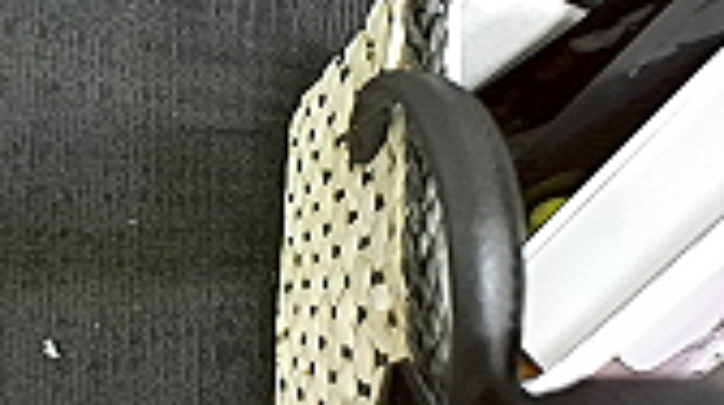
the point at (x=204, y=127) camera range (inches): 11
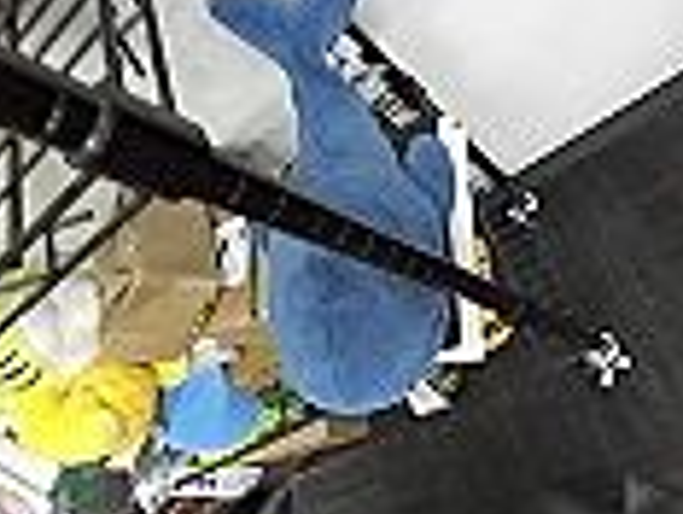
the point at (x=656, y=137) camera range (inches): 38
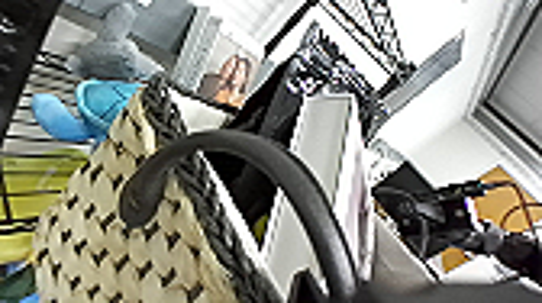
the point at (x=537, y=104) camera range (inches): 115
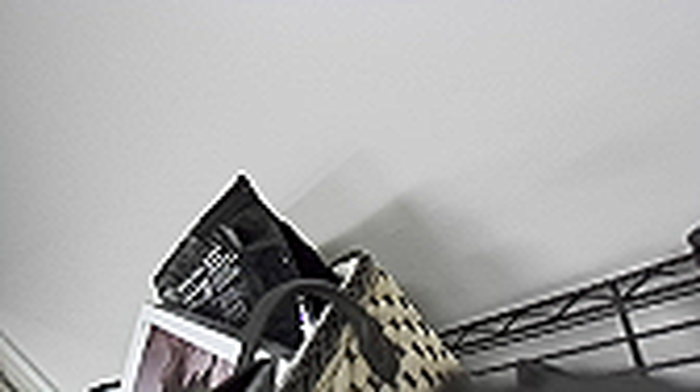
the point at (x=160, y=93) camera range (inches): 20
